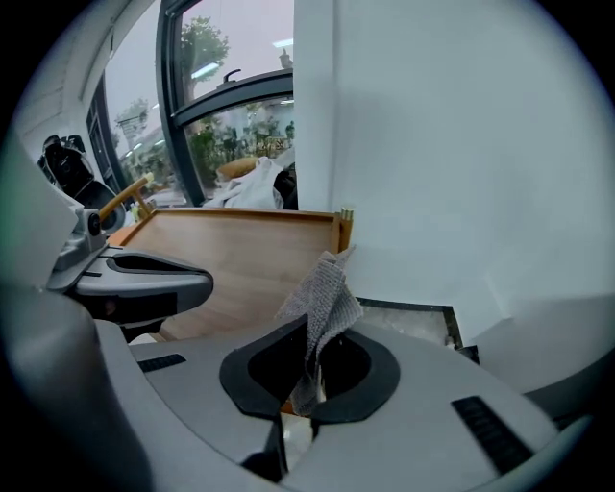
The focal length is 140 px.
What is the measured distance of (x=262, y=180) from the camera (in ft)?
1.552

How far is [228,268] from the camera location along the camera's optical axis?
205 millimetres

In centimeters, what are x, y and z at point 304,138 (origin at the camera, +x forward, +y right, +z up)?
(32.9, -2.5, 27.5)

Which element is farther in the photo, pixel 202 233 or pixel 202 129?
pixel 202 129

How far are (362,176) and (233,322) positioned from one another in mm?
426

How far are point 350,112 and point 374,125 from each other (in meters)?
0.065

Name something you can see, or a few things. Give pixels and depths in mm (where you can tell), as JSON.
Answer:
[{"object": "cloth", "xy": [323, 298]}, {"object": "white wall", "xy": [432, 145], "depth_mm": 262}]

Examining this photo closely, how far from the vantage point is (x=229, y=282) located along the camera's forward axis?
189 mm

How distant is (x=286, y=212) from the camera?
286 mm

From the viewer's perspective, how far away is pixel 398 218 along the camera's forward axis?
423mm

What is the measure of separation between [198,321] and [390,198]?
507 mm

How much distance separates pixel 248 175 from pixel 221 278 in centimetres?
65.6

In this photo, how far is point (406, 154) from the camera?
0.992 feet

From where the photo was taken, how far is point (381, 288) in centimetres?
65.9

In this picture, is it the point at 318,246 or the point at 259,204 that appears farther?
the point at 259,204

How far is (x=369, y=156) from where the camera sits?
330 mm

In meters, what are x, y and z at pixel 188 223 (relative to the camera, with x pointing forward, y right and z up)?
(0.298, -0.314, 0.053)

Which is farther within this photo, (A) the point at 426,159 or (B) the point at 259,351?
(A) the point at 426,159
